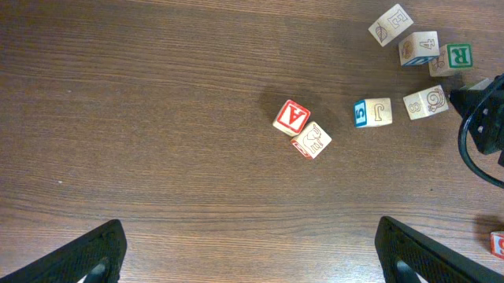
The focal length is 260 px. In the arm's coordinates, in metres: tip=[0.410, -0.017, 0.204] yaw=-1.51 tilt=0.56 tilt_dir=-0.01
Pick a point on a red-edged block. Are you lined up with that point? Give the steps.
Red-edged block: pixel (291, 119)
Where the gripper would land: (243, 188)
Gap right in the image ≈ 0.052 m
Gap up in the image ≈ 0.079 m
Image right, in the arm's axes = (cos(yaw), sin(yaw)) = (cos(-1.51), sin(-1.51)) = (0.061, -0.998)
Image up, in the arm's axes = (-sin(yaw), cos(yaw)) = (0.998, 0.061)
Move = gap right × image right + gap up × image up = 0.052 × (0.061, -0.998) + 0.079 × (0.998, 0.061) = (0.082, -0.047) m
New position = tip + move = (0.410, -0.017) + (0.082, -0.047) = (0.492, -0.064) m
Distance to move = √(0.082² + (-0.047)²) = 0.095 m
Lined up (within 0.02 m)? 0.095 ≥ 0.02, so no
